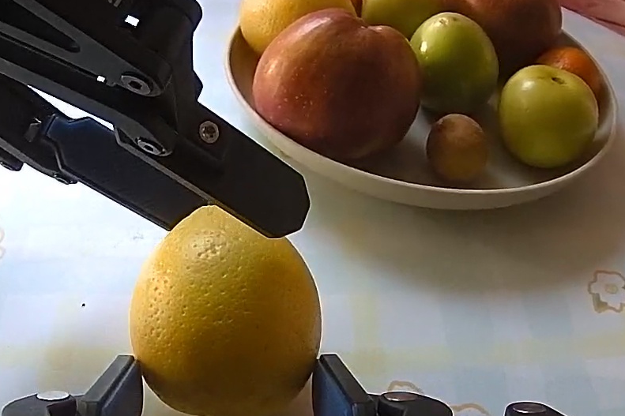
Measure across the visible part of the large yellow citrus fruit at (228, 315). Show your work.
Actual size ≈ 4.4 cm
Endpoints: (184, 412), (265, 237)
Apparent size = sqrt((265 - 184)^2 + (412 - 237)^2) = 193 px
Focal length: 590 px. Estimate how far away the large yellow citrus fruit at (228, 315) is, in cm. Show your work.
Depth = focal length * actual size / apparent size = 590 * 4.4 / 193 = 13.5 cm
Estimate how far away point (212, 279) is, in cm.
12.8
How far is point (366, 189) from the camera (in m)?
0.214
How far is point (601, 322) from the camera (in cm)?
18.5
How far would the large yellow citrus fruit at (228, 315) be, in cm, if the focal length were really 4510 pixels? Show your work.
Depth = focal length * actual size / apparent size = 4510 * 4.4 / 193 = 102.8 cm
